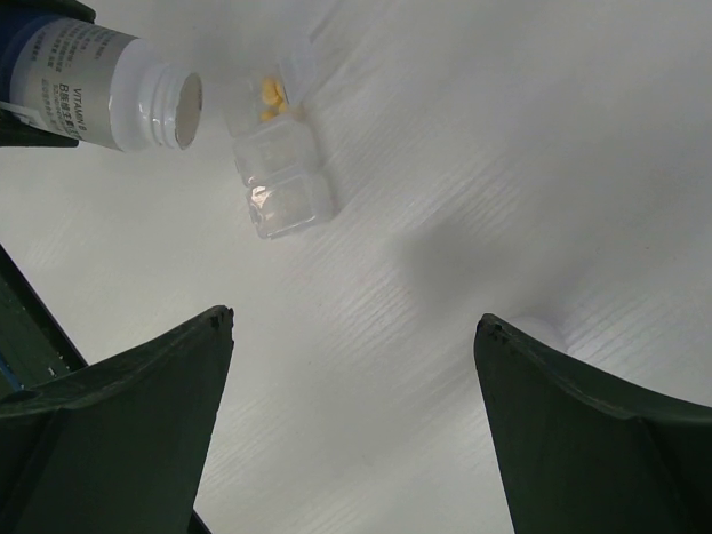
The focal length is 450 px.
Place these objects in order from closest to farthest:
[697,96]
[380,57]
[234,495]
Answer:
[697,96] < [380,57] < [234,495]

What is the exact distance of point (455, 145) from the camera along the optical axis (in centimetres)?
22.3

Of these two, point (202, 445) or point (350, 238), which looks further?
point (350, 238)

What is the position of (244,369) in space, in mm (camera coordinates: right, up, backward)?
(-72, -66, -287)

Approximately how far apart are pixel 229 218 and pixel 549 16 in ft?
0.66

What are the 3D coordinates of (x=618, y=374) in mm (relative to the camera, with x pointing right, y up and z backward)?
(124, -51, -209)

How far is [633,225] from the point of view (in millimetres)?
199

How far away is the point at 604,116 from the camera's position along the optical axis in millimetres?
198

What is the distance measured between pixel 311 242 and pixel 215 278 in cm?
7.3

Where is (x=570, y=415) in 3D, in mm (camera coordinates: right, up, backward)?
(39, -27, -81)

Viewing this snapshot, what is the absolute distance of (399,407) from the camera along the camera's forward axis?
0.824 feet

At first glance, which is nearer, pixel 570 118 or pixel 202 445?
pixel 202 445

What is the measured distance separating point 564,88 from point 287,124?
0.470ft

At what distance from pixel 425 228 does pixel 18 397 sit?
0.19 metres

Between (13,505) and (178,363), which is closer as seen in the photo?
(13,505)

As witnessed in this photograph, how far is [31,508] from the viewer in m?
0.06

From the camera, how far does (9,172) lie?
0.34 metres

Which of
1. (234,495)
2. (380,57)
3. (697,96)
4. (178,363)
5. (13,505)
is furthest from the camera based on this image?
(234,495)

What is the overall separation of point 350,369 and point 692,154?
195mm

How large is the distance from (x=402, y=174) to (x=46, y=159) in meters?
0.27

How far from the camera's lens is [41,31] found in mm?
179

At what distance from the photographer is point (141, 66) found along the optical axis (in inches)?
7.36

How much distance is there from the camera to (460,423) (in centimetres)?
24.0
